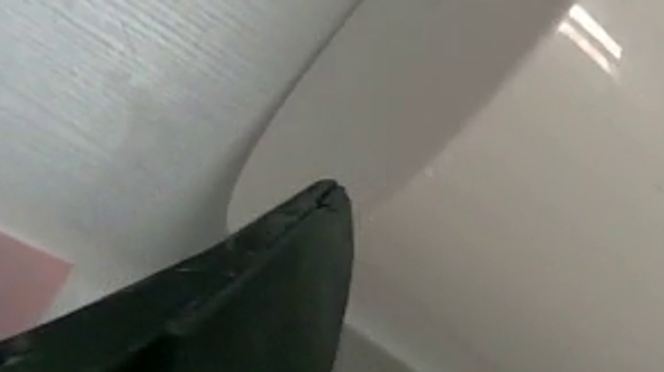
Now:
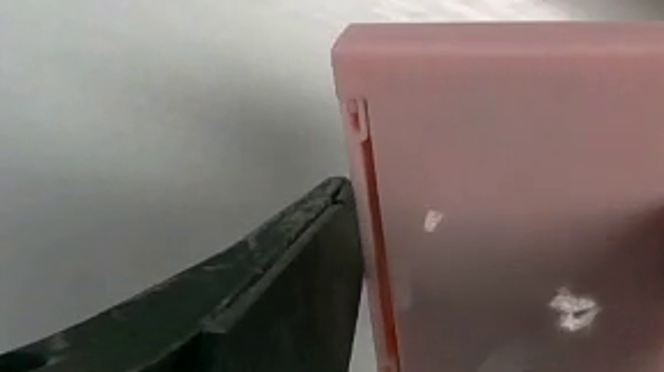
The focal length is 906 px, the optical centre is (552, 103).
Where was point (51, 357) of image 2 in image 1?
on the gripper
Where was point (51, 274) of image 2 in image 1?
out of view
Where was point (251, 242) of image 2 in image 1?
on the gripper
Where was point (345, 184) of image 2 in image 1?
on the gripper
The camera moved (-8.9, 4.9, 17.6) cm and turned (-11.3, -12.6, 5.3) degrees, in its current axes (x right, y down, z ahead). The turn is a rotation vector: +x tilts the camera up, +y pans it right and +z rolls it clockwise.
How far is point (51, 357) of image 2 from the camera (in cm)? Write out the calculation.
In image 1: it moves with the camera, so can't triangulate
Estimated depth ≈ 7.7 cm
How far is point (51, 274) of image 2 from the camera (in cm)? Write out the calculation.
In image 1: out of view, so can't triangulate
Estimated depth ≈ 22.5 cm
